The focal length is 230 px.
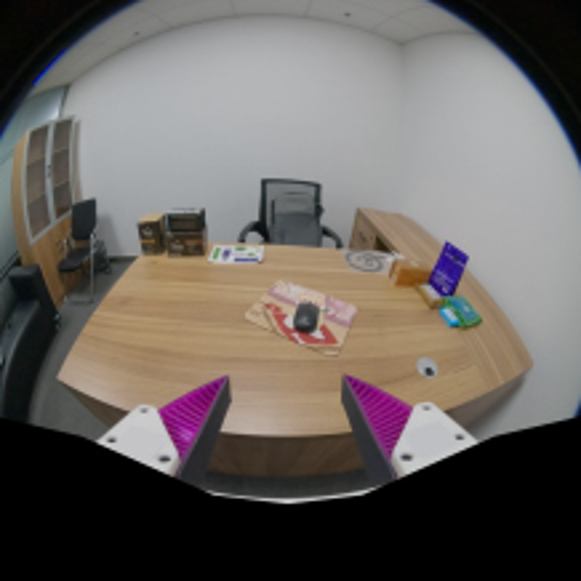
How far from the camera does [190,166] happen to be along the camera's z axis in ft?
5.388

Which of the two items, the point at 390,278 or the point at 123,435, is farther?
the point at 390,278

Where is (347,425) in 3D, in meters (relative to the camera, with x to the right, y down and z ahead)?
(0.109, 0.255, 0.381)

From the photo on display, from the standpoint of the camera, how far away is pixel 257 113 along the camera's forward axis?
143.2 cm

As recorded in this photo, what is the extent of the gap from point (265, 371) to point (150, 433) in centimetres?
41.0

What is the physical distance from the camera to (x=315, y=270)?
2.656 ft

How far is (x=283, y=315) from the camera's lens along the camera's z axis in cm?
60.9

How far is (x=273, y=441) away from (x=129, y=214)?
2.355 meters

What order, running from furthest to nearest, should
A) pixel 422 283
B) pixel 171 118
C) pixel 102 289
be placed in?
pixel 102 289 > pixel 171 118 > pixel 422 283

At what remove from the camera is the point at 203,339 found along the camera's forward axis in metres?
0.514

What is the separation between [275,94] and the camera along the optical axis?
1.337 metres

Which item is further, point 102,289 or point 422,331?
point 102,289

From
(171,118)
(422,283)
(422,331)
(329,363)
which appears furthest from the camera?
(171,118)

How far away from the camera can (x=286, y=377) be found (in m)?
0.462

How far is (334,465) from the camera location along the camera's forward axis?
626mm

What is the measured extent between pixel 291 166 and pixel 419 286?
4.798 feet

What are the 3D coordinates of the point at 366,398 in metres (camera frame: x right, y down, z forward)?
(0.046, 0.065, 0.125)

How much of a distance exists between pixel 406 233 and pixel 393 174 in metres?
0.840

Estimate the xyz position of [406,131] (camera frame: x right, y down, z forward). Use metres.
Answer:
(1.009, -1.377, 1.469)

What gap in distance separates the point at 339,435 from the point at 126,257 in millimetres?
2600

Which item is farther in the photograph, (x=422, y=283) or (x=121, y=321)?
(x=422, y=283)

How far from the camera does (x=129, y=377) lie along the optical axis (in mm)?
390

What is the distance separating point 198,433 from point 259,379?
384mm
